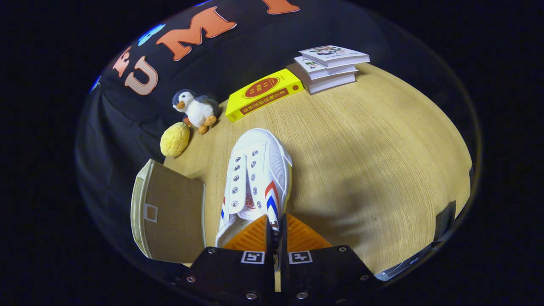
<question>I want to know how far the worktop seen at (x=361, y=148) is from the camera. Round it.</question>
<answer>22 cm</answer>
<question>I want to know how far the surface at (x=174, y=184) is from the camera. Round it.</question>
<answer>24 cm</answer>
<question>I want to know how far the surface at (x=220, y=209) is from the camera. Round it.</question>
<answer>28 cm</answer>
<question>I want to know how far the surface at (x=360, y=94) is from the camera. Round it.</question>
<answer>28 cm</answer>
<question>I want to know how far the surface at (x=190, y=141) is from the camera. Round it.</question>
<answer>53 cm</answer>
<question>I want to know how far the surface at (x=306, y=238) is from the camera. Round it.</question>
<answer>9 cm</answer>
